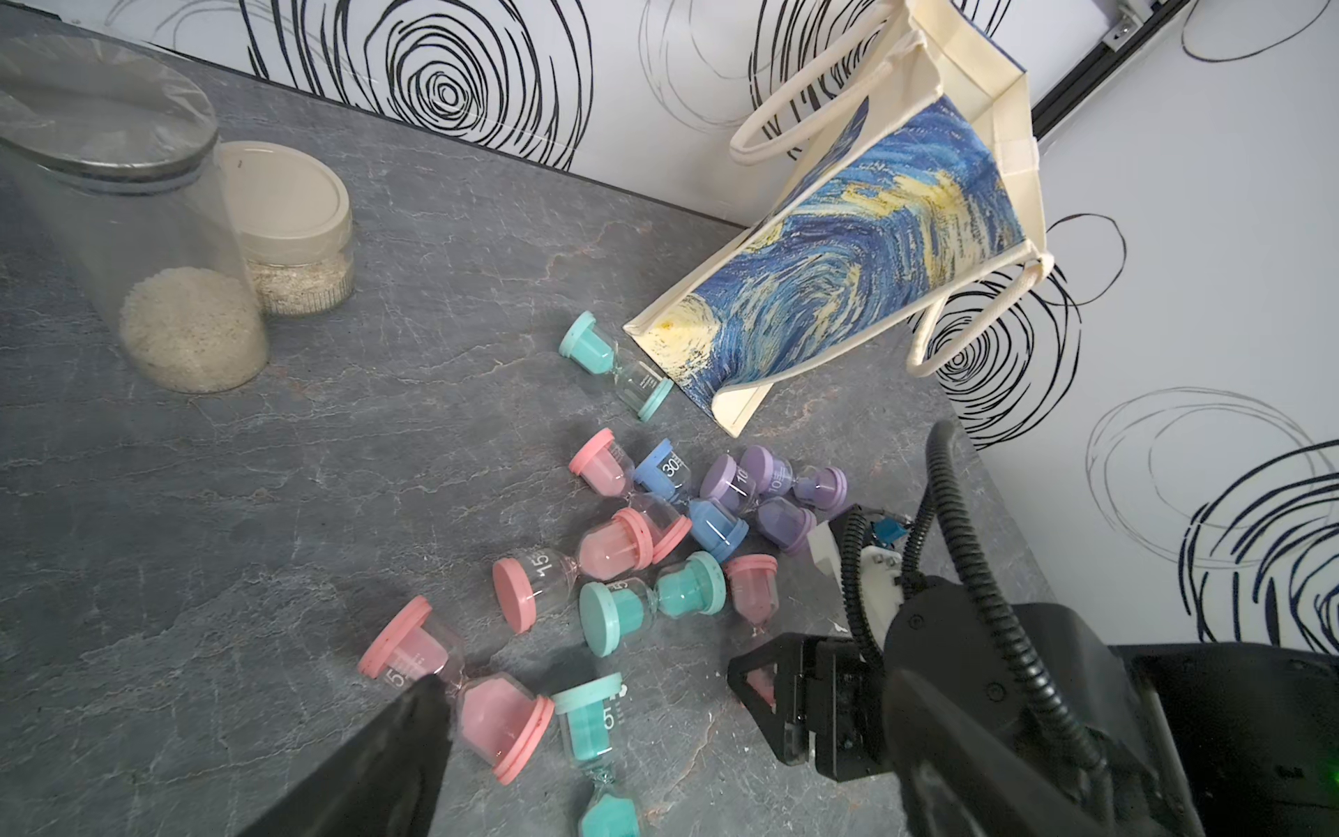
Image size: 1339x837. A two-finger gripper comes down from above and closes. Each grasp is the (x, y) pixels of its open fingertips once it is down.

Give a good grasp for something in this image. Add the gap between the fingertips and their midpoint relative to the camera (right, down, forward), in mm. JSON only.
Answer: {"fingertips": [[348, 731], [455, 578]], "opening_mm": 84, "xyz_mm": [-146, 119, 265]}

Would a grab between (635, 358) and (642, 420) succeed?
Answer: No

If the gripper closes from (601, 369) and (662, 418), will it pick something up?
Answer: No

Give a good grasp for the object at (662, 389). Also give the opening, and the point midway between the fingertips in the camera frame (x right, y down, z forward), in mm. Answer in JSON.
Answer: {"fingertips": [[609, 354], [663, 437]], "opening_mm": 89, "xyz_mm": [-28, -24, 432]}

